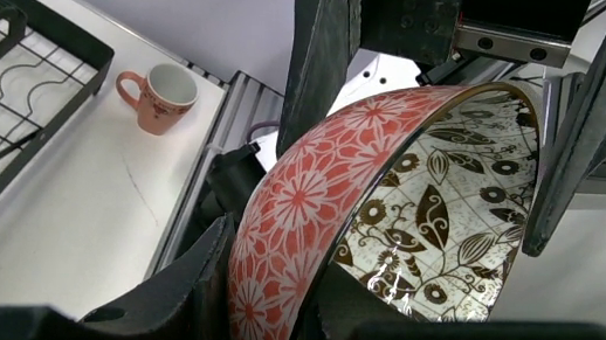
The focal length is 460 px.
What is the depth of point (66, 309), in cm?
47.5
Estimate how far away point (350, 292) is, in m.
0.09
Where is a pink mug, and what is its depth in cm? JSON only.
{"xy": [169, 91], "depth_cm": 59.1}
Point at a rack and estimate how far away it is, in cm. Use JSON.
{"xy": [41, 76], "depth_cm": 56.6}
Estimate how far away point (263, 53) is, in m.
0.76
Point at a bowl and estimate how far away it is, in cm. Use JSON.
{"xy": [407, 191], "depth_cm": 16.8}
